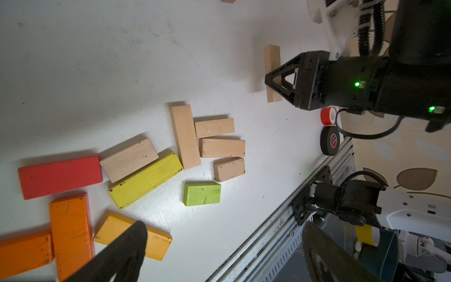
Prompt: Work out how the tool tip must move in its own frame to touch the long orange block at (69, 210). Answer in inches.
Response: Left by 6.5 in, down by 1.9 in, forward by 2.2 in

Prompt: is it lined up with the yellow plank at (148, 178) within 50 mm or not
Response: No

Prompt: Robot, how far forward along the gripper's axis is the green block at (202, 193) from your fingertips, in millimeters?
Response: ~125 mm

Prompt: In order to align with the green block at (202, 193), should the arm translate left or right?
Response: Left

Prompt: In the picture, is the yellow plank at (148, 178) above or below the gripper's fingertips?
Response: Above

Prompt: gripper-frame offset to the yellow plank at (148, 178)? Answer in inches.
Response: Left by 4.0 in, down by 1.9 in, forward by 4.0 in

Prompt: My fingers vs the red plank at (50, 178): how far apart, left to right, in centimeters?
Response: Left by 17.5 cm

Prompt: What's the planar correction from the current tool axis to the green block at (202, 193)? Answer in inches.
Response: Left by 1.4 in, down by 3.7 in

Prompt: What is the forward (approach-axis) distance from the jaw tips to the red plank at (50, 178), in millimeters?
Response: ~63 mm

